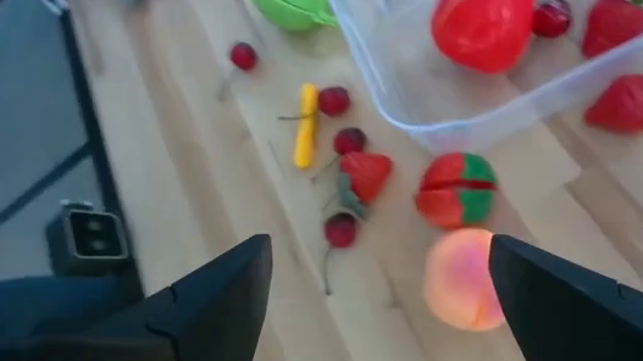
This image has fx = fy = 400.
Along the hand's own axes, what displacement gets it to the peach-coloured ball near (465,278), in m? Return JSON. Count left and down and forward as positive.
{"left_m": -0.044, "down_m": 0.057, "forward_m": 0.072}
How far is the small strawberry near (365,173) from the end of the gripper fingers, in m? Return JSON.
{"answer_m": 0.142}
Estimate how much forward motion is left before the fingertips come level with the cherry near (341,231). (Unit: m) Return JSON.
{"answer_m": 0.133}
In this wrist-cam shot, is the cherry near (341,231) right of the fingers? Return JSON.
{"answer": false}
